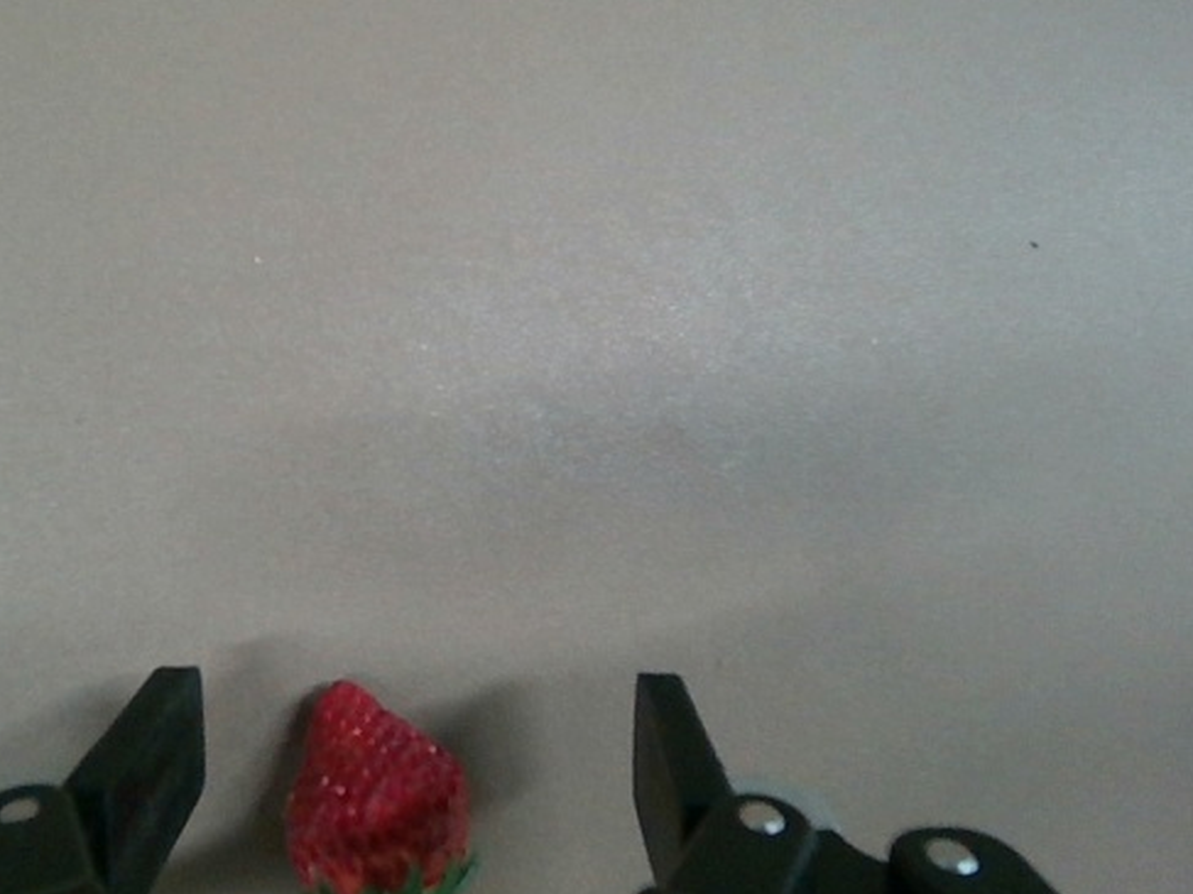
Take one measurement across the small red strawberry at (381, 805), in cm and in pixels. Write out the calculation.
Actual size ≈ 3.0 cm
Edges: (284, 809), (468, 802)
Size in pixels = sqrt((468 - 284)^2 + (809 - 802)^2) = 184 px
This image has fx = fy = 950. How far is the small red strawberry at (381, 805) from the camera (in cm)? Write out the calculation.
Depth = focal length * actual size / size in pixels = 950 * 3.0 / 184 = 15.5 cm
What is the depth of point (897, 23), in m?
0.22
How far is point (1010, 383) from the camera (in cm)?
21.8
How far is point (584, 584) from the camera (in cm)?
18.5
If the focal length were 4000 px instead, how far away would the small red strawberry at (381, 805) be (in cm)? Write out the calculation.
Depth = focal length * actual size / size in pixels = 4000 * 3.0 / 184 = 65.2 cm
